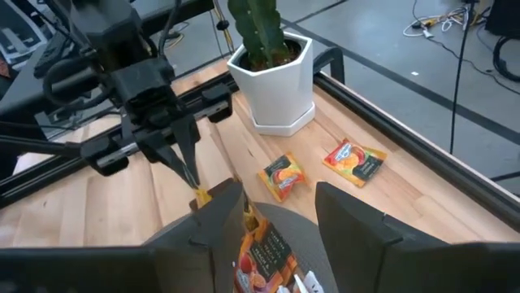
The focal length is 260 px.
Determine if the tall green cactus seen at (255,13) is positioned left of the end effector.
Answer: Yes
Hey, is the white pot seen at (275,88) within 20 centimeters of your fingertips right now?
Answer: No
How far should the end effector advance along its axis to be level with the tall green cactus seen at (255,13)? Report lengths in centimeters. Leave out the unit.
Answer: 31.5
